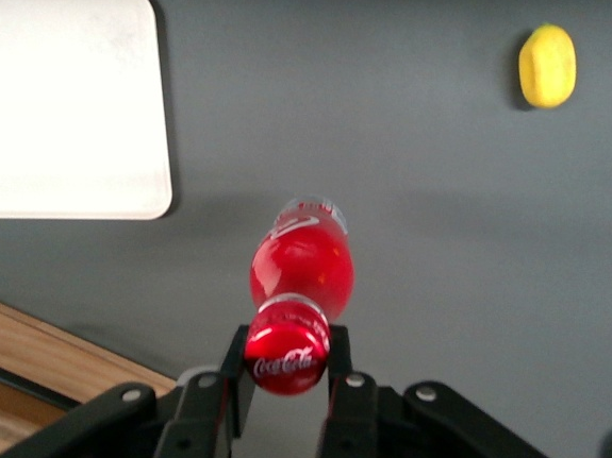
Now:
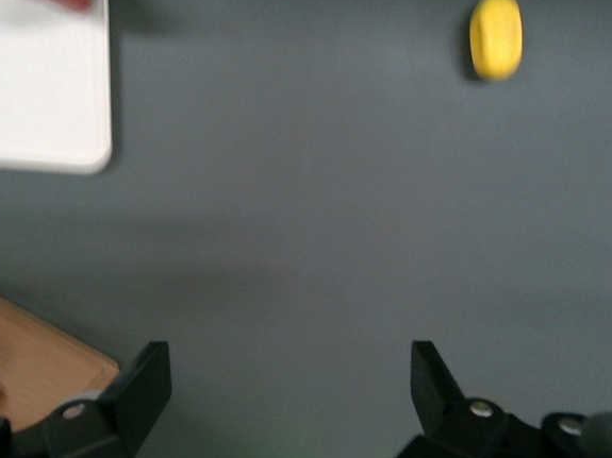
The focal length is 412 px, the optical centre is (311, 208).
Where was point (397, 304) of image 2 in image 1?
[450, 320]
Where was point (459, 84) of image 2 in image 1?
[508, 111]
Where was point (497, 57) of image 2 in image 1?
[549, 88]
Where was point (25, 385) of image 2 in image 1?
hidden
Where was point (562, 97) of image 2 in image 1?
[611, 116]
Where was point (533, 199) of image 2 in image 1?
[581, 215]
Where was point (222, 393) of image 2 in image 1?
[289, 407]
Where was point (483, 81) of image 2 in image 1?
[534, 108]
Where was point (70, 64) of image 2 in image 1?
[126, 120]
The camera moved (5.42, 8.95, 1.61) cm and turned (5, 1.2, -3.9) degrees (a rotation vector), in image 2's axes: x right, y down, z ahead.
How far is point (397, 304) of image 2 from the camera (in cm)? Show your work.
Same point in image 1: (450, 320)
Lens distortion: small
With the camera's turn undone = (450, 320) rotated by (-5, -1.2, 3.9) degrees = (435, 368)
Shift in y = 368 - 304 = 64 px
Pixels from centre = 368 - 208 = 160 px
Depth = (focal length · move down - pixels from centre · move ahead) / shift = (412 · 8.95 - 160 · 1.61) / 64 = (3687.4 - 257.6) / 64 = 3429.8 / 64 = 53.6 cm
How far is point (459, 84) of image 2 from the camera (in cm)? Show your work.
Same point in image 1: (508, 111)
Lens distortion: small
With the camera's turn undone = (508, 111) rotated by (-5, -1.2, 3.9) degrees = (499, 162)
Shift in y = 162 - 84 = 78 px
Pixels from centre = 162 - 208 = -46 px
Depth = (focal length · move down - pixels from centre · move ahead) / shift = (412 · 8.95 - (-46) · 1.61) / 78 = (3687.4 - (-74.06)) / 78 = 3761.46 / 78 = 48.2 cm
